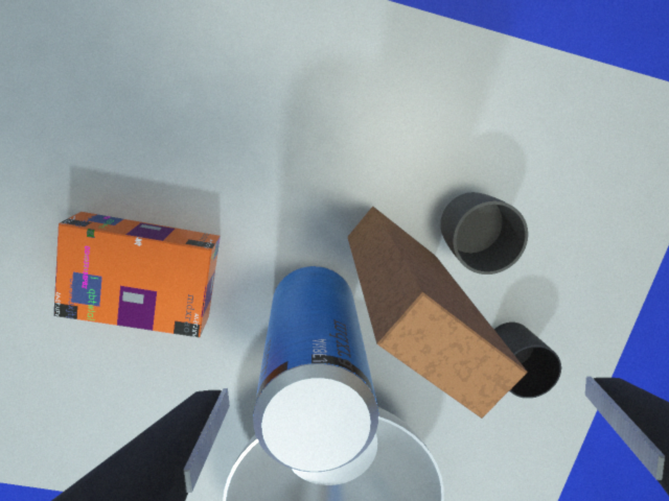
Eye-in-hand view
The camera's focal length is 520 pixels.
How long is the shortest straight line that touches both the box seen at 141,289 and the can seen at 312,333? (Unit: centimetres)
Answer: 3.9 cm
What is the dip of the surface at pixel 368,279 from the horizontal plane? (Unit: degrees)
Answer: 90°
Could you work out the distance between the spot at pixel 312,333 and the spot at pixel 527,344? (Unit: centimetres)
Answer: 15.4 cm
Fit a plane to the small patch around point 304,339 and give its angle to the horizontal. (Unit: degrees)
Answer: 90°
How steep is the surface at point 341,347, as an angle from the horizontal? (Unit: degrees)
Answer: 90°
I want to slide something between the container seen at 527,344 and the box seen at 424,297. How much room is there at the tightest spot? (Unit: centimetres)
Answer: 6.6 cm
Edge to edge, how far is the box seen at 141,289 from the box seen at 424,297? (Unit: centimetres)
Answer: 8.0 cm
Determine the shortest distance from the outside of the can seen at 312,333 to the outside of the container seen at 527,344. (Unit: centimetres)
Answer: 9.5 cm
